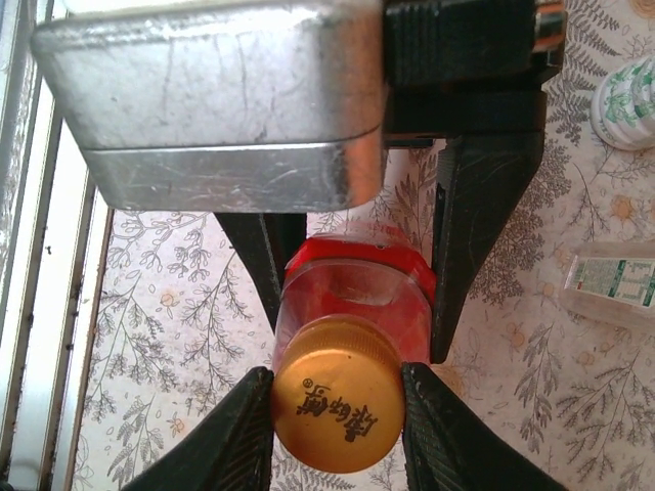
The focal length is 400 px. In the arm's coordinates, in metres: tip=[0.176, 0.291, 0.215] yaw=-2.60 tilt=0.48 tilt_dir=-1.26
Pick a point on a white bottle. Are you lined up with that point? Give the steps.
White bottle: pixel (608, 285)
Spot straight below the gripper: (337, 382)
Offset right in the picture: about 0.207 m
Offset up in the picture: about 0.003 m
Picture right, in the arm's axes = (cos(yaw), sin(yaw)) = (cos(-2.60), sin(-2.60)) = (-0.857, -0.516)
Picture up, in the arm's axes = (-sin(yaw), cos(yaw)) = (0.516, -0.857)
Move = offset right * picture right + offset up * picture up = 0.207 * (-0.857, -0.516) + 0.003 * (0.516, -0.857) = (-0.176, -0.109) m
Target = tip + move = (0.176, 0.291) + (-0.176, -0.109) = (0.000, 0.182) m
Length of the move = sqrt((-0.176)^2 + (-0.109)^2) = 0.207 m
Lined up (within 0.02 m)? 0.207 >= 0.02, so no
